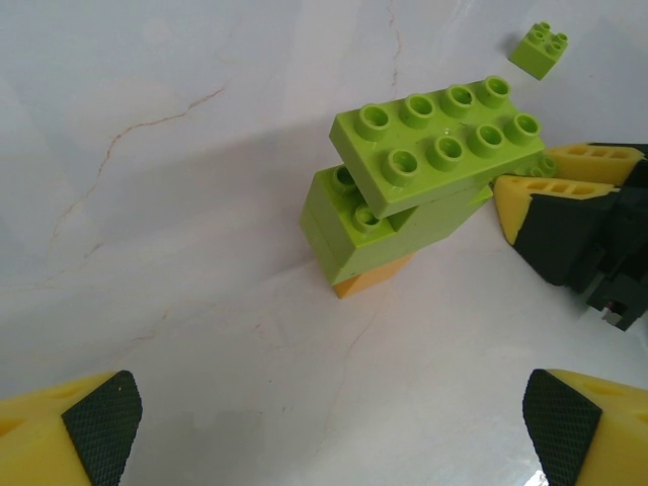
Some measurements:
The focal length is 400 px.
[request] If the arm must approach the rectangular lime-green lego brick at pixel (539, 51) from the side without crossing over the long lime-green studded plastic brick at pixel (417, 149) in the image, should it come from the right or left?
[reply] Right.
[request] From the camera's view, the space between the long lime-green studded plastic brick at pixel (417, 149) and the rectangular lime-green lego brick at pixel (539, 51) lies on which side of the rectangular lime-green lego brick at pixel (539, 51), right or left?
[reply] Left.
